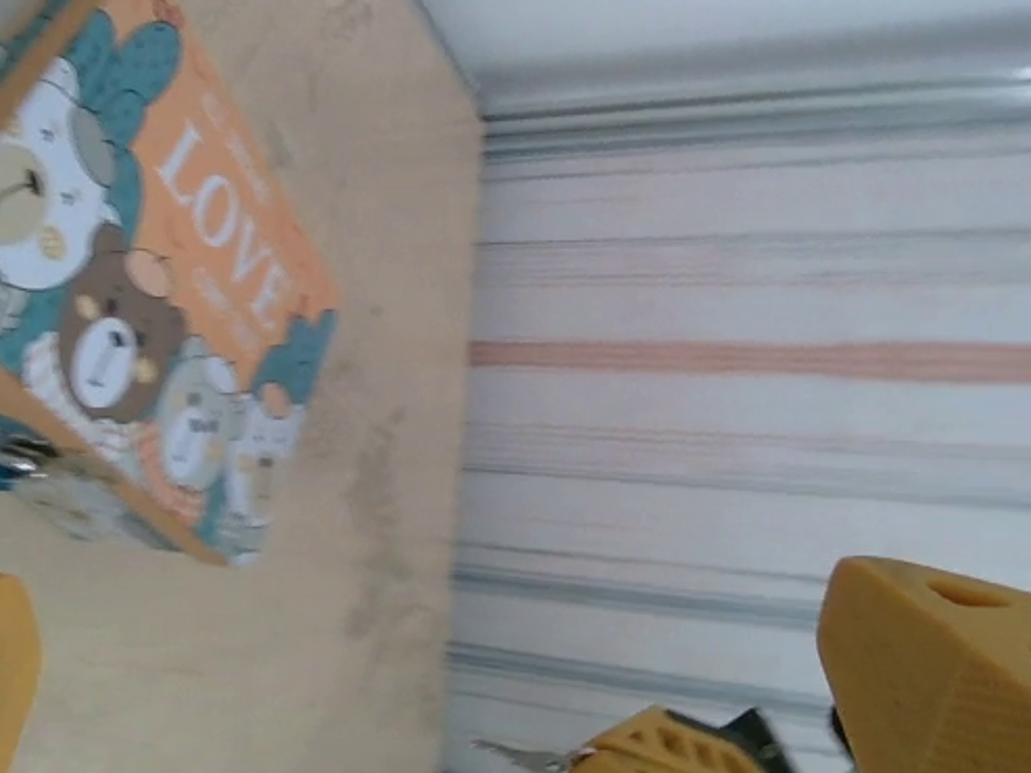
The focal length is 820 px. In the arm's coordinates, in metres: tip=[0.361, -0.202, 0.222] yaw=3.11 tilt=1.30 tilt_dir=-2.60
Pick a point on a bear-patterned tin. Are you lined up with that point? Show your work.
Bear-patterned tin: pixel (46, 243)
Spot straight below the gripper: left of the image
Gap right in the image: about 0.074 m
Gap up in the image: about 0.059 m
Image right, in the arm's axes = (cos(yaw), sin(yaw)) = (cos(3.11), sin(3.11)) = (-1.000, 0.032)
Image up, in the arm's axes = (-sin(yaw), cos(yaw)) = (-0.032, -1.000)
Move = gap right * image right + gap up * image up = 0.074 * (-1.000, 0.032) + 0.059 * (-0.032, -1.000) = (-0.076, -0.057) m
Goal = tip + move = (0.361, -0.202) + (-0.076, -0.057) = (0.285, -0.259) m
Distance to move = sqrt((-0.076)^2 + (-0.057)^2) = 0.095 m
Lined up (within 0.02 m)? 0.095 >= 0.02, so no
